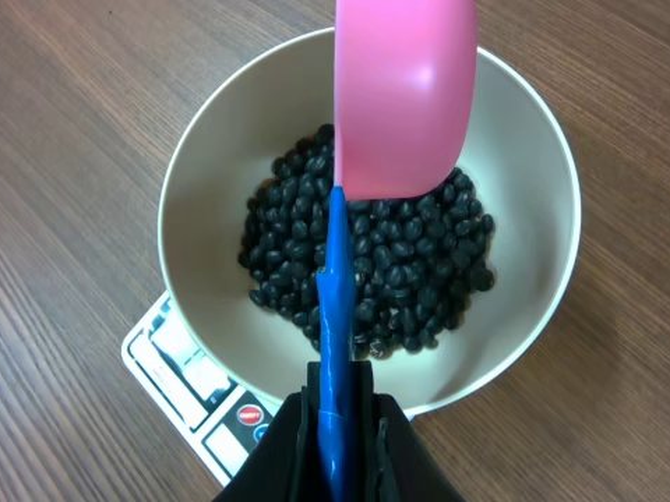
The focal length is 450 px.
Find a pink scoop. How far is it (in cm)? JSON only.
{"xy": [405, 39], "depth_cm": 11.0}
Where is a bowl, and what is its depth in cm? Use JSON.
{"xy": [268, 106], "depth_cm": 22.3}
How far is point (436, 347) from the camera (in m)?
0.213
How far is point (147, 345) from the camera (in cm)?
26.7
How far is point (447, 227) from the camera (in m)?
0.218
